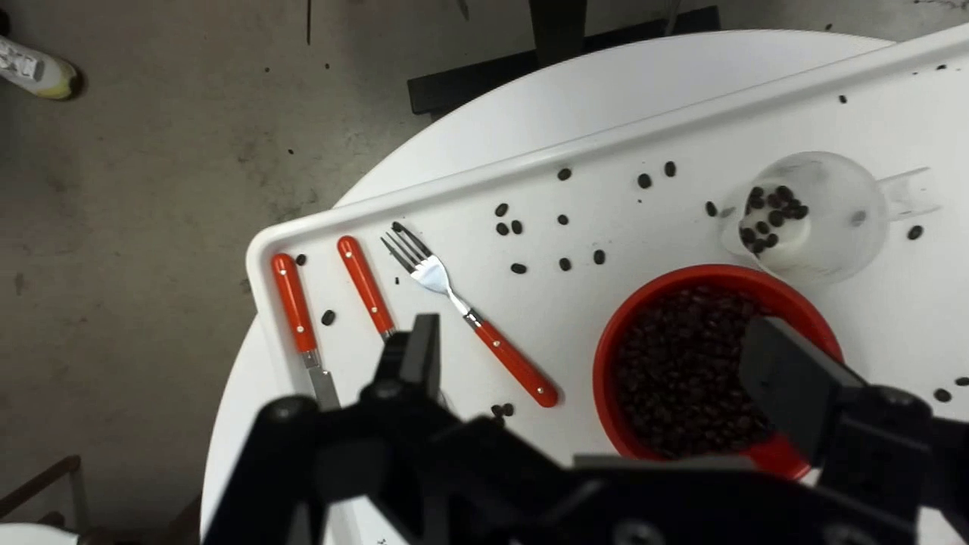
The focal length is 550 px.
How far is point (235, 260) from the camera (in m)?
1.279
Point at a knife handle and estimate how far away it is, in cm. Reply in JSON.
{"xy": [284, 266], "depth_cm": 46.5}
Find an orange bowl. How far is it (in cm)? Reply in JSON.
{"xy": [775, 456], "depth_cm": 38.2}
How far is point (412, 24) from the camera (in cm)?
119.1
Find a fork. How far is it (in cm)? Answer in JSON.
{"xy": [415, 256], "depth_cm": 46.1}
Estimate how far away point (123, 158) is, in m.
1.301
